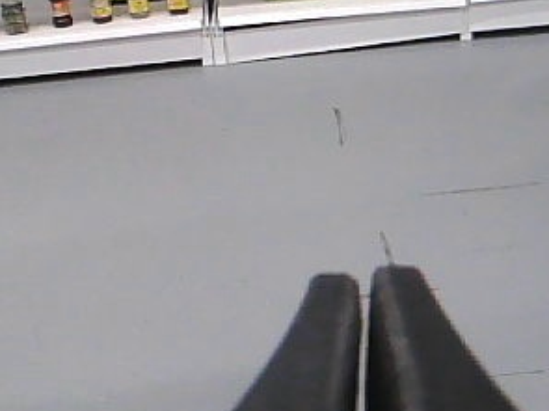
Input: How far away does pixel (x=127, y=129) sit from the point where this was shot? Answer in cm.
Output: Around 269.9 cm.
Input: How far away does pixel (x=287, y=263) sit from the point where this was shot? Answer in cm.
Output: Around 195.3 cm.
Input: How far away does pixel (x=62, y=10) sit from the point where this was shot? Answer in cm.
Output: Around 311.5 cm.
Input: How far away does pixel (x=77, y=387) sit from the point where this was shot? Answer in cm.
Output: Around 166.1 cm.
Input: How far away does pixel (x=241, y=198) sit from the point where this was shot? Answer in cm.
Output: Around 224.5 cm.
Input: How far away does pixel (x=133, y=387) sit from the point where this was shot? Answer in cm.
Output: Around 163.9 cm.
